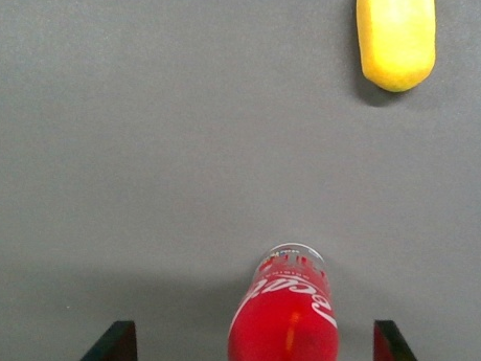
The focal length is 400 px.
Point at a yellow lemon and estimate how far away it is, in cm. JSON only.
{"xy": [396, 21], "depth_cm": 23.6}
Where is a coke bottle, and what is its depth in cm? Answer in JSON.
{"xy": [285, 346], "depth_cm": 15.2}
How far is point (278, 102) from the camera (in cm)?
28.6
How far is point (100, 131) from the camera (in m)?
0.295
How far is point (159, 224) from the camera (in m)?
0.298
